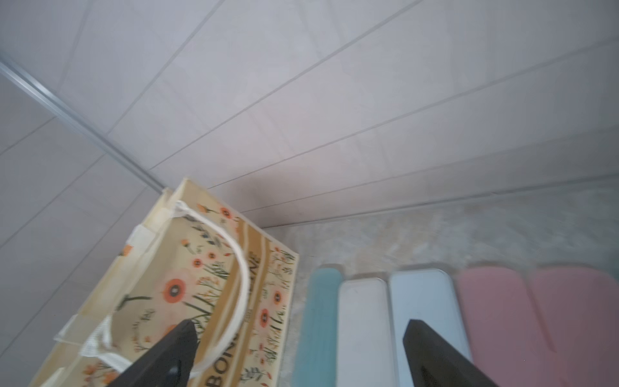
> Compute the depth of point (497, 331) in camera coordinates. Use cm.
28.5 centimeters
> Depth reading at point (48, 279) in cm?
53.2 centimeters
> How far into the scene is point (404, 180), counting from the camera in cm?
43.9 centimeters
> For this photo, is point (63, 308) or point (104, 82) closer to the camera?
point (104, 82)
> How far is point (231, 143) from me, looking through this camera in cm?
47.6 centimeters
> In this picture, how far from the camera is point (313, 218) in cm?
59.2 centimeters
